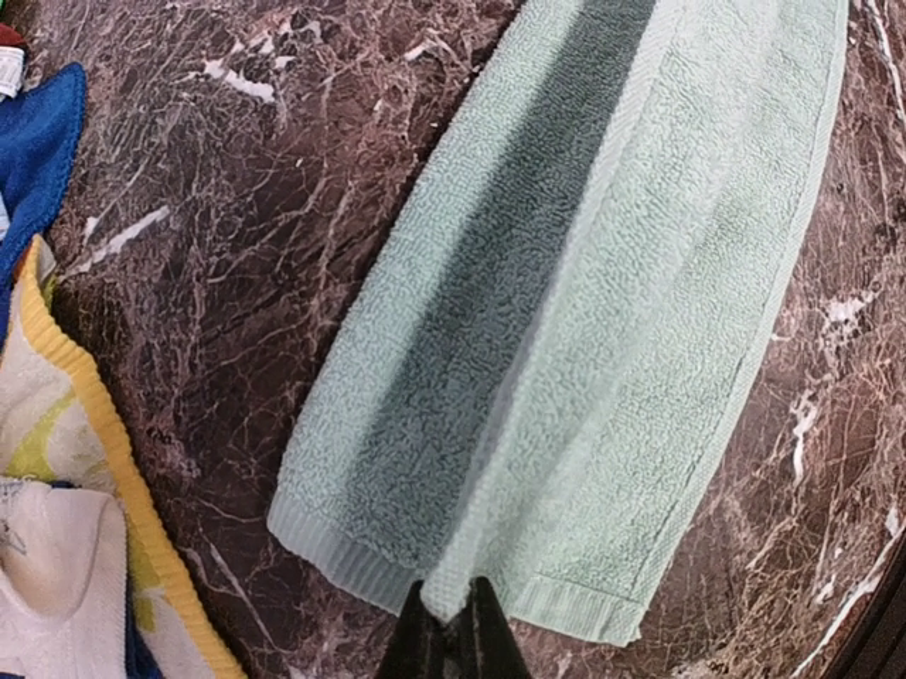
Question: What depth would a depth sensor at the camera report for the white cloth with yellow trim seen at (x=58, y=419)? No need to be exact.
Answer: 15 centimetres.

